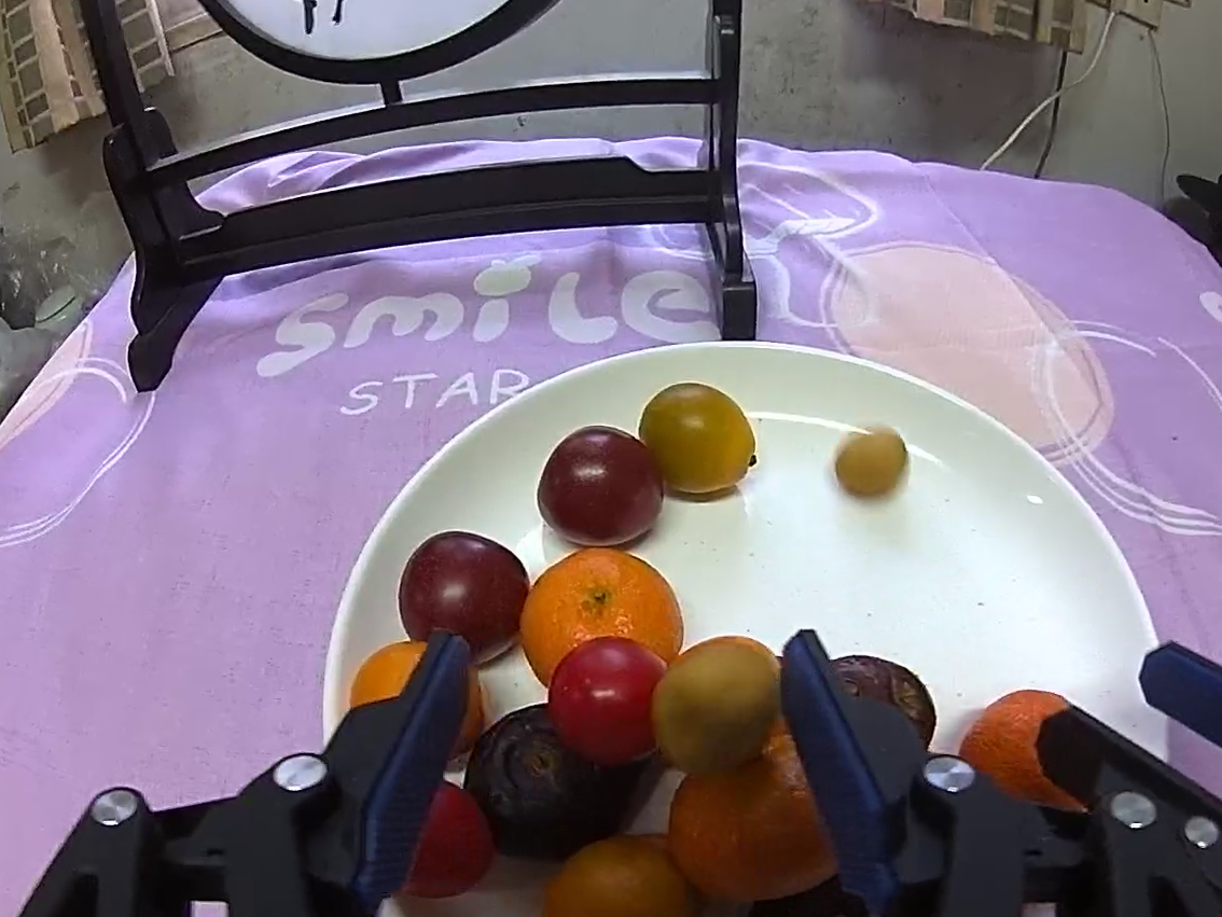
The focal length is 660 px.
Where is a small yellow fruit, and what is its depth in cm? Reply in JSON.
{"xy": [869, 464], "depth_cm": 22.7}
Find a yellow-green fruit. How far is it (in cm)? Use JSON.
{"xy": [717, 704], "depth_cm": 11.1}
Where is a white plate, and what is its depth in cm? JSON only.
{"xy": [1009, 589], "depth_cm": 20.5}
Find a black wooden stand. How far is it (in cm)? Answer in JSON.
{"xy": [440, 202], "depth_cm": 33.3}
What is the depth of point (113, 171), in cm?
26.3
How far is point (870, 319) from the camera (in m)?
0.310
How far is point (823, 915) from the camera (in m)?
0.123
